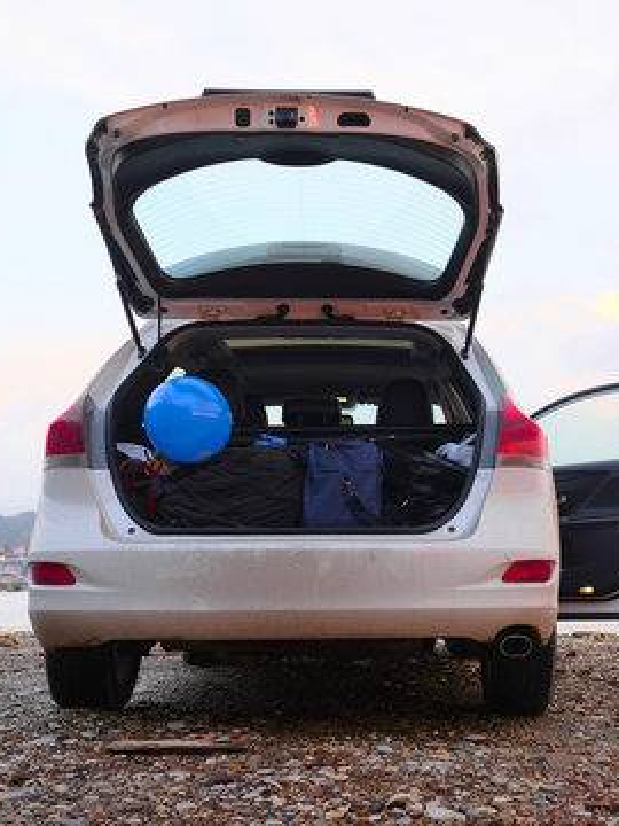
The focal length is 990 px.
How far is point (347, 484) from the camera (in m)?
3.77
